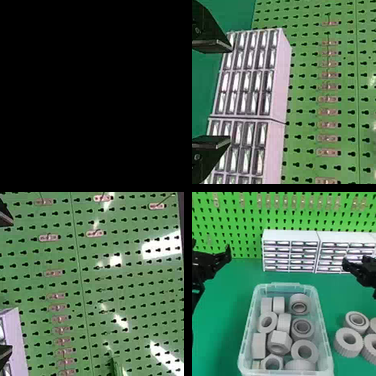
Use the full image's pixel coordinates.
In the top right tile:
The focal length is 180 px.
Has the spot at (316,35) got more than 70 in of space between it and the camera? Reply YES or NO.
NO
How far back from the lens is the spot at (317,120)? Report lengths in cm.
65.7 cm
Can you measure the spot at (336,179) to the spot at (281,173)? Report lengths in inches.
7.8 in
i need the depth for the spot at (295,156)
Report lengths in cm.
64.4 cm
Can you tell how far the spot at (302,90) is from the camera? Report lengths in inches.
28.0 in
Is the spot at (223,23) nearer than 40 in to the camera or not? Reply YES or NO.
YES
